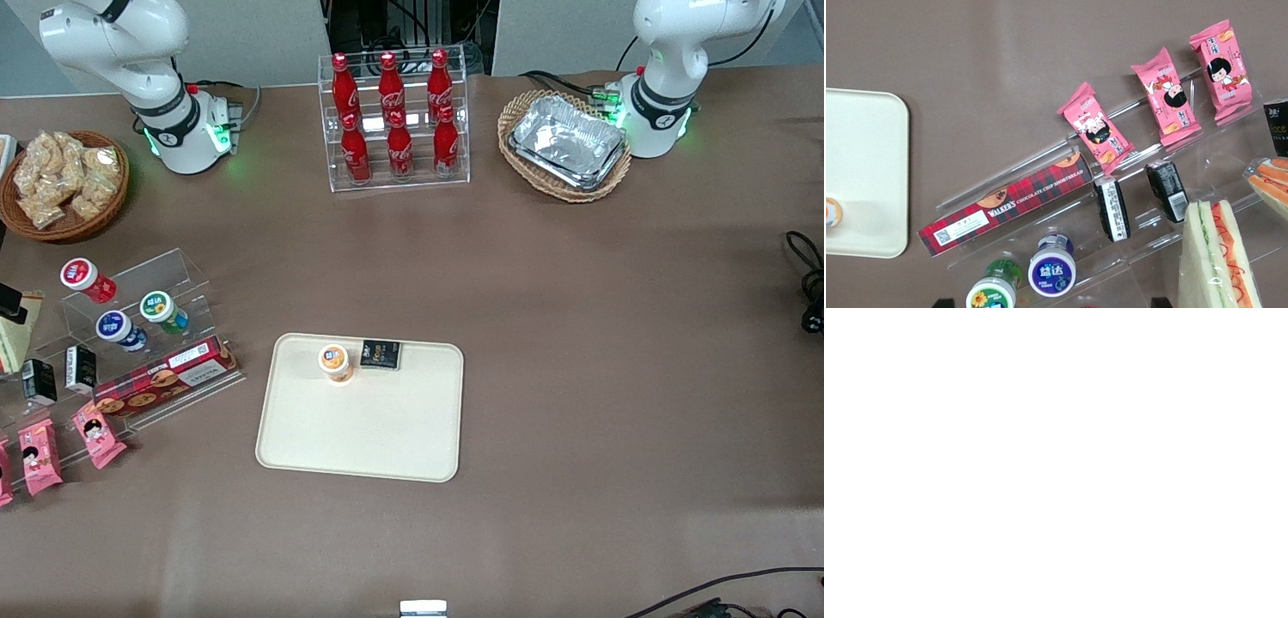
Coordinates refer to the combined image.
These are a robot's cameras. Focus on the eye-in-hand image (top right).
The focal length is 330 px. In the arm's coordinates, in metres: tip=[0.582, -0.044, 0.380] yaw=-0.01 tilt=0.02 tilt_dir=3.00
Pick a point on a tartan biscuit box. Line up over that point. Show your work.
Tartan biscuit box: at (1004, 208)
Spot straight below the gripper: (1076, 190)
Offset right in the picture ≈ -0.090 m
Offset up in the picture ≈ -0.009 m
Picture right, in the arm's axes = (cos(yaw), sin(yaw)) = (cos(-0.01), sin(-0.01)) = (1.000, -0.010)
Picture up, in the arm's axes = (-sin(yaw), cos(yaw)) = (0.010, 1.000)
Move = offset right × picture right + offset up × picture up = -0.090 × (1.000, -0.010) + (-0.009) × (0.010, 1.000) = (-0.090, -0.008) m
Target = tip + move = (0.582, -0.044) + (-0.090, -0.008) = (0.492, -0.052) m
Length of the move = √((-0.090)² + (-0.008)²) = 0.090 m
Lined up already (within 0.02 m)? 0.090 ≥ 0.02, so no
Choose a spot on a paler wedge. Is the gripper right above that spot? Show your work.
Paler wedge: at (1220, 268)
Spot straight below the gripper: (1076, 190)
Offset right in the picture ≈ 0.152 m
Offset up in the picture ≈ -0.056 m
Picture right, in the arm's axes = (cos(yaw), sin(yaw)) = (cos(-0.01), sin(-0.01)) = (1.000, -0.010)
Picture up, in the arm's axes = (-sin(yaw), cos(yaw)) = (0.010, 1.000)
Move = offset right × picture right + offset up × picture up = 0.152 × (1.000, -0.010) + (-0.056) × (0.010, 1.000) = (0.151, -0.058) m
Target = tip + move = (0.582, -0.044) + (0.151, -0.058) = (0.733, -0.102) m
Length of the move = √(0.151² + (-0.058)²) = 0.162 m
Lined up (within 0.02 m)? 0.162 ≥ 0.02, so no
